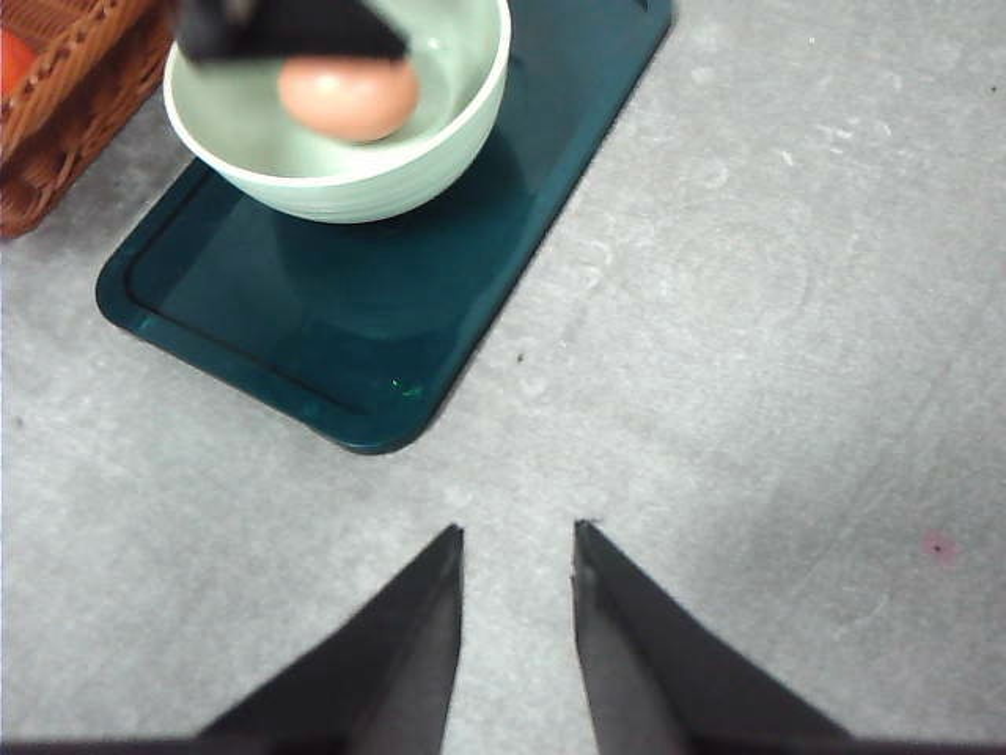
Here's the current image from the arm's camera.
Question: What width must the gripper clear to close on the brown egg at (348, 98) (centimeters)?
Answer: around 3 cm

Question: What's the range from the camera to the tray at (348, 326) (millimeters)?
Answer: around 288 mm

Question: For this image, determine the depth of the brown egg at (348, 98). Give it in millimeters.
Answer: around 283 mm

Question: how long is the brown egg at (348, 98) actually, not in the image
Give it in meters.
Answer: around 0.05 m

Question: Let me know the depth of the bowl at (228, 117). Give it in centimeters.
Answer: around 28 cm

